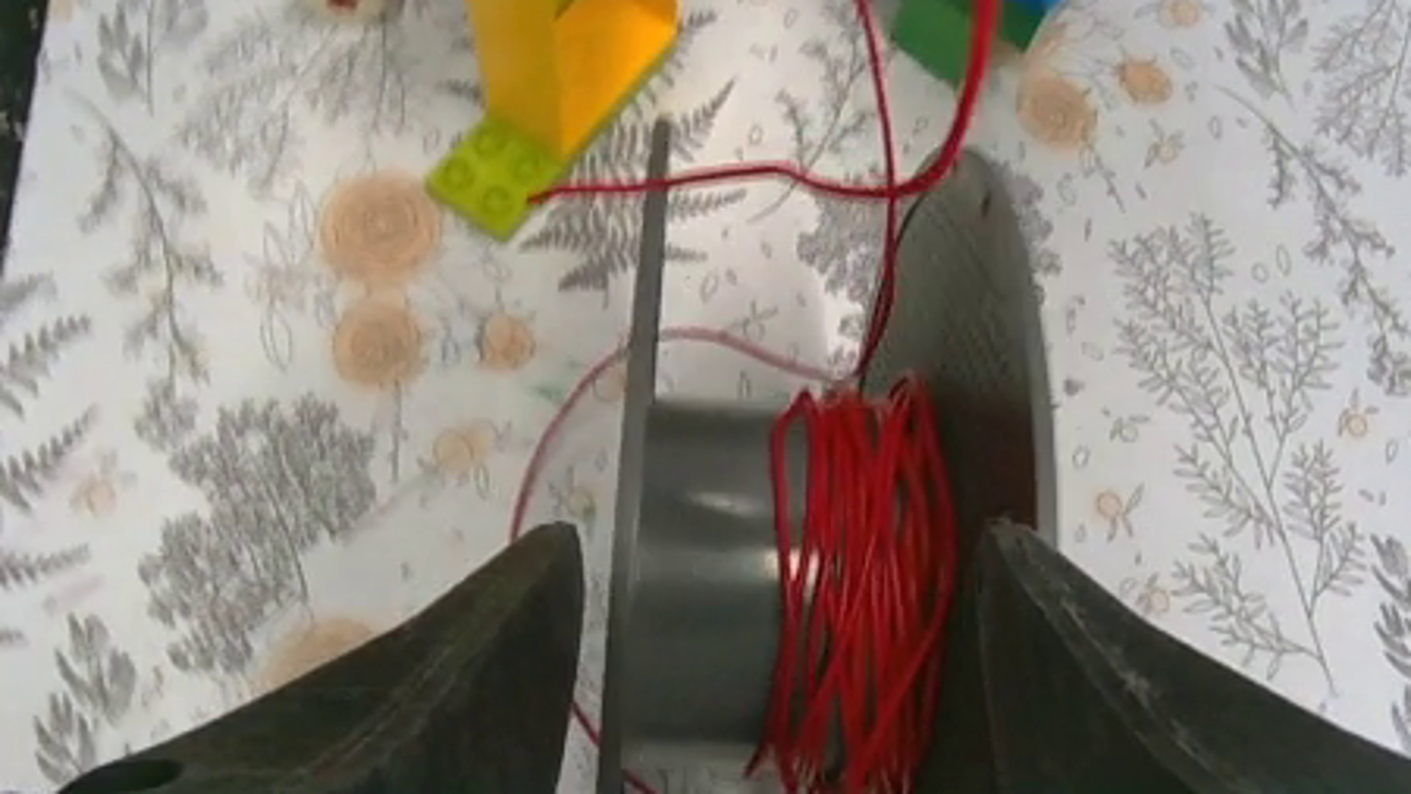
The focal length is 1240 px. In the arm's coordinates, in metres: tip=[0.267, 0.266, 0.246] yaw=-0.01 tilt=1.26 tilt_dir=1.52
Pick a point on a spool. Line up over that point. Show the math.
Spool: at (697, 613)
Spot straight below the gripper: (722, 679)
Error right in the image: about -0.006 m
Error up in the image: about 0.011 m
Image right, in the arm's axes = (cos(yaw), sin(yaw)) = (cos(-0.01), sin(-0.01)) = (1.000, -0.010)
Image up, in the arm's axes = (-sin(yaw), cos(yaw)) = (0.010, 1.000)
Move = error right * image right + error up * image up = -0.006 * (1.000, -0.010) + 0.011 * (0.010, 1.000) = (-0.006, 0.011) m
Target = tip + move = (0.267, 0.266) + (-0.006, 0.011) = (0.261, 0.277) m
Distance to move = sqrt((-0.006)^2 + 0.011^2) = 0.013 m
Lined up before moving (within 0.02 m)? 0.013 < 0.02, so yes
